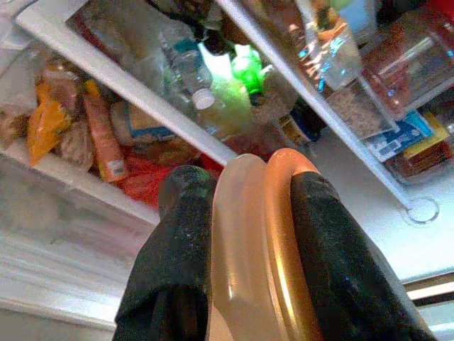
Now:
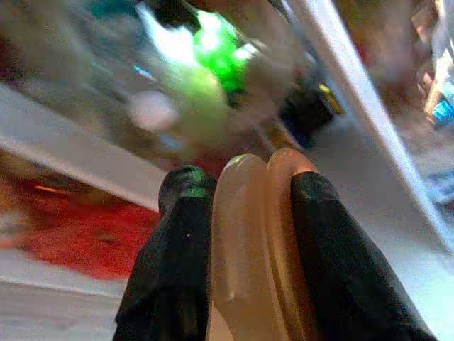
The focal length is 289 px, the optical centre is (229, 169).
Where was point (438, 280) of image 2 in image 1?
[399, 231]
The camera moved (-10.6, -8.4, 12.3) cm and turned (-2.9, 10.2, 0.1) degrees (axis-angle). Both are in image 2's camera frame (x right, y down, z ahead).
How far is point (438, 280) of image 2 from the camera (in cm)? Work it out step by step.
Match in image 1: (399, 231)
Lens distortion: small
Without the rotation = (399, 231) rotated by (2.9, -10.2, -0.1) degrees = (335, 211)
Parallax in x = 335 - 438 = -103 px
Pixels from centre = 335 - 229 = 106 px
Depth = (focal length * move right - pixels from centre * move ahead) / parallax = (289 * (-10.6) - 106 * 12.3) / (-103) = (-3063.4 - 1303.8) / (-103) = -4367.2 / (-103) = 42.4 cm
